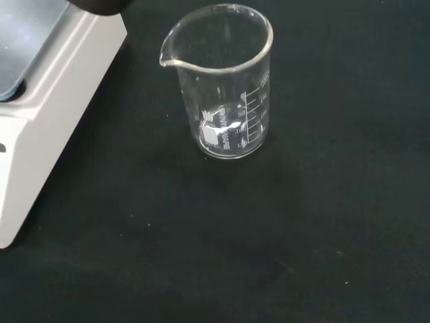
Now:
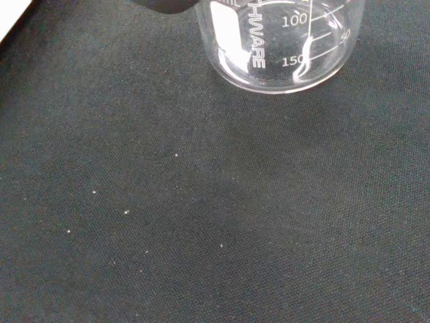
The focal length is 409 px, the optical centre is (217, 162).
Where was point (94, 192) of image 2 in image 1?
[131, 217]
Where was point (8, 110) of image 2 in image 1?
[78, 174]
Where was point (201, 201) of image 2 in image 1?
[184, 219]
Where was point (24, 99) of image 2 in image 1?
[86, 168]
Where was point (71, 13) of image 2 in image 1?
[106, 116]
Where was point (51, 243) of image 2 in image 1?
[112, 243]
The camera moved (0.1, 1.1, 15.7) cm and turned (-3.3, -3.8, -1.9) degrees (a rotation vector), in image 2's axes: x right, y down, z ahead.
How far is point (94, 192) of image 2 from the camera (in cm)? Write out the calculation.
In image 1: (131, 217)
Lens distortion: small
Without the rotation = (131, 217) rotated by (3.3, 3.8, 1.9) degrees = (158, 190)
Disparity in x = 158 - 94 = 64 px
Pixels from centre = 158 - 217 = -59 px
Depth = (focal length * move right - pixels from centre * move ahead) / disparity = (409 * 0.1 - (-59) * 15.7) / 64 = (40.9 - (-926.3)) / 64 = 967.2 / 64 = 15.1 cm
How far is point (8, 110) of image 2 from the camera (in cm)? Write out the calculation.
In image 1: (78, 174)
Lens distortion: small
Without the rotation = (78, 174) rotated by (3.3, 3.8, 1.9) degrees = (108, 146)
Disparity in x = 108 - 8 = 100 px
Pixels from centre = 108 - 217 = -109 px
Depth = (focal length * move right - pixels from centre * move ahead) / disparity = (409 * 0.1 - (-109) * 15.7) / 100 = (40.9 - (-1711.3)) / 100 = 1752.2 / 100 = 17.5 cm
